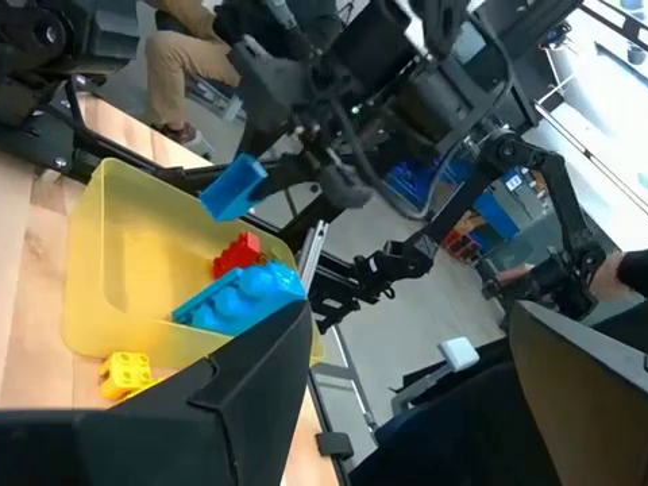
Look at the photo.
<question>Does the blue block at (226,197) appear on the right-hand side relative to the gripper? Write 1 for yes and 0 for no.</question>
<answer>0</answer>
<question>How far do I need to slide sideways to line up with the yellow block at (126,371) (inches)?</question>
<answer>8.1 in left.</answer>
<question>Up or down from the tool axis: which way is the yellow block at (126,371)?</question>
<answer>Down.</answer>
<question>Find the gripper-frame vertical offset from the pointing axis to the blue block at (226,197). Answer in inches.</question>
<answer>1.7 in down.</answer>
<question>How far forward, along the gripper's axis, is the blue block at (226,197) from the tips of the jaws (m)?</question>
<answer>Approximately 0.311 m.</answer>
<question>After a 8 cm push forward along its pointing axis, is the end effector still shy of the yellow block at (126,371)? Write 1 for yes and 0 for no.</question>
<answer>1</answer>
